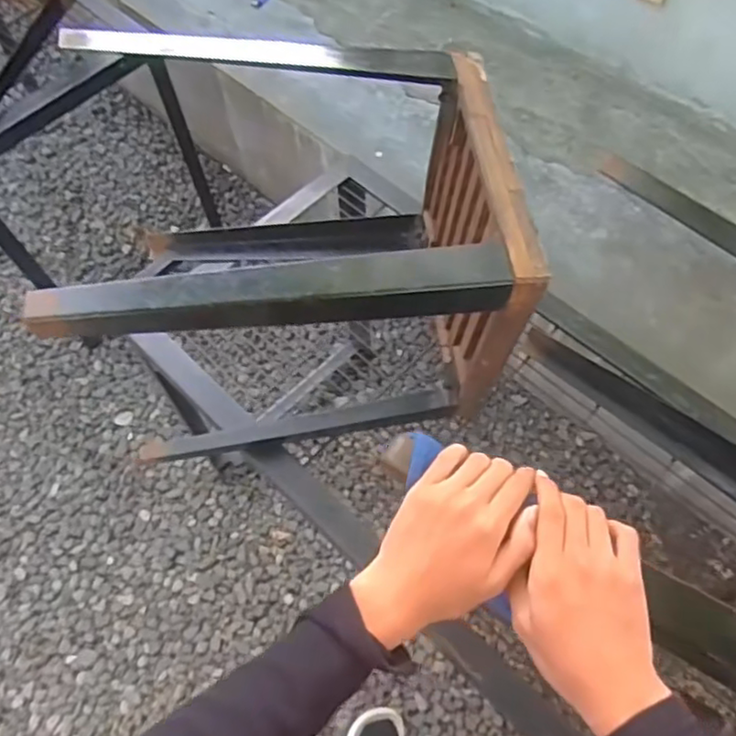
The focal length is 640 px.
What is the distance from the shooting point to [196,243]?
103.2 cm

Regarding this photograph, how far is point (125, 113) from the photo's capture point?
7.285 feet

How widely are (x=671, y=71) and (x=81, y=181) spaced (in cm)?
176.6

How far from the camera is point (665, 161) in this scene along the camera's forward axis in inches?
58.25

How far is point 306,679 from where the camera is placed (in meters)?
0.400

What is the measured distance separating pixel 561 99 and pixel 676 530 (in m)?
1.056

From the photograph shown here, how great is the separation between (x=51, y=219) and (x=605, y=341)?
177.3 cm

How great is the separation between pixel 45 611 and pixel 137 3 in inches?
63.24

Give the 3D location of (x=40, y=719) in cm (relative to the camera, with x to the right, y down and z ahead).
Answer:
(-69.7, 74.7, 135.5)

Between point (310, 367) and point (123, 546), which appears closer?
point (123, 546)

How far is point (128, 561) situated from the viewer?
1500mm

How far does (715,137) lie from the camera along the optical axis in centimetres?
144.9

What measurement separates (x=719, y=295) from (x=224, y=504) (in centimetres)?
118.6

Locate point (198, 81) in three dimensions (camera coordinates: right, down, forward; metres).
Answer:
(-0.494, -0.835, 1.853)

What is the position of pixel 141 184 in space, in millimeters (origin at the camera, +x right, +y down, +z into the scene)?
(-739, -598, 2075)

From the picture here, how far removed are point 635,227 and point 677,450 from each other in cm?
63.0

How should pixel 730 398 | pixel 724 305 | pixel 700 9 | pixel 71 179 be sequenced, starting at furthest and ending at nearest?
1. pixel 71 179
2. pixel 700 9
3. pixel 724 305
4. pixel 730 398

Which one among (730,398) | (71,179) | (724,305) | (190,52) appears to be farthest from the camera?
(71,179)

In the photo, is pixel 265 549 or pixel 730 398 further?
pixel 265 549

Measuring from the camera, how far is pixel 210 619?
1.441 metres

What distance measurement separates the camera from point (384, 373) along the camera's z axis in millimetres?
1718

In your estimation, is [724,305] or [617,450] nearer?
[724,305]

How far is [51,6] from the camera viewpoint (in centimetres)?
129.8
